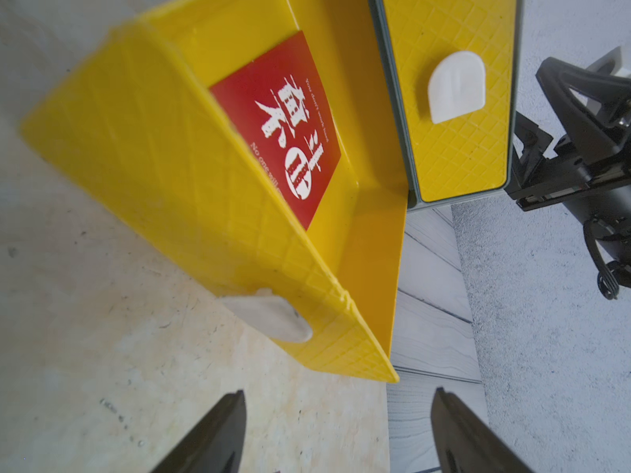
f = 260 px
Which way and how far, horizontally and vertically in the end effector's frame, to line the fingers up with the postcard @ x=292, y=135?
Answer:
Left 3 cm, up 7 cm
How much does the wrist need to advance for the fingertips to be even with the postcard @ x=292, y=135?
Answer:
Roughly 14 cm
